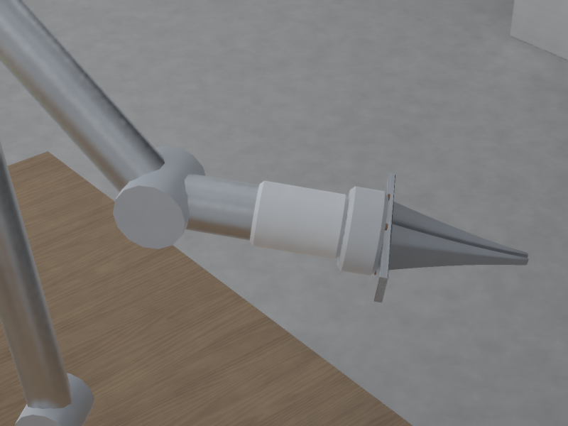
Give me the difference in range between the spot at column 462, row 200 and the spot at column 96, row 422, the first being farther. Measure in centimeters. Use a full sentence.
How much farther the spot at column 462, row 200 is than the spot at column 96, row 422 from the camera: 163.5 cm.
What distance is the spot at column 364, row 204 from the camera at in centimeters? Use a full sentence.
The scene depth at the spot at column 364, row 204 is 82.9 cm.
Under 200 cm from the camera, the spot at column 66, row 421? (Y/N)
Y.
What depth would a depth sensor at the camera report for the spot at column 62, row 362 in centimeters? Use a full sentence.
From where the picture was taken, the spot at column 62, row 362 is about 102.0 cm away.
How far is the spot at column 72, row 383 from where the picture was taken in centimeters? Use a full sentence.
The estimated depth of the spot at column 72, row 383 from the camera is 105.1 cm.
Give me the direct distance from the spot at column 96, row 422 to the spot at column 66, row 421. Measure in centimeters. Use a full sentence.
The distance from the spot at column 96, row 422 to the spot at column 66, row 421 is 17.2 cm.
